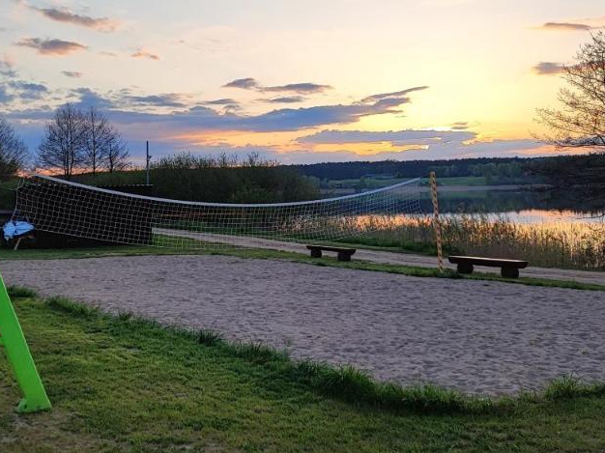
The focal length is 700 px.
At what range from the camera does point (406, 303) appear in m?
9.14

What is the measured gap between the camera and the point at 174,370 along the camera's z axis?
213 inches

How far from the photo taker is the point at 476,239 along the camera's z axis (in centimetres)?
2033

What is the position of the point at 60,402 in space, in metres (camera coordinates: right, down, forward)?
(-1.60, 1.16, 4.54)

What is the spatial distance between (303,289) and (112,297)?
2808mm

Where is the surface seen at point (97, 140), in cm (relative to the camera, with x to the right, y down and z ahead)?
(-1041, -433, 3436)

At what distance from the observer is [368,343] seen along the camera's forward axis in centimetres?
664

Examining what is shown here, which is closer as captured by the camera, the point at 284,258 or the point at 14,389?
the point at 14,389

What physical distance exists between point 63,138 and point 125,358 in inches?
1207

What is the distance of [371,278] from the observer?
11691mm

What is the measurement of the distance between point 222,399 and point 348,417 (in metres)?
0.86

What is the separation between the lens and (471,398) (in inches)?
188

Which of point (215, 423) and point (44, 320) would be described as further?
point (44, 320)

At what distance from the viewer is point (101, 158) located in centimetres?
3441

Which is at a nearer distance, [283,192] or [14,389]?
[14,389]

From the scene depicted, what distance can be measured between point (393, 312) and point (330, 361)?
2.79 metres

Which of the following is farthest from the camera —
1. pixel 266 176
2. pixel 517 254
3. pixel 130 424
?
pixel 266 176

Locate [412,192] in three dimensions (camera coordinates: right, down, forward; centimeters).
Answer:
(259, -83, 1716)

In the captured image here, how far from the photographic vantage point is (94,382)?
496 centimetres

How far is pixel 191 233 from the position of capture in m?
21.3

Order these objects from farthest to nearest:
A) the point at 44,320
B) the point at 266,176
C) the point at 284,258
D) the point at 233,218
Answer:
the point at 266,176
the point at 233,218
the point at 284,258
the point at 44,320

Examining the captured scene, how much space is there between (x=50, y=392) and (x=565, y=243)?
55.3 ft

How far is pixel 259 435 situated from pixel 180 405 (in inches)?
28.6
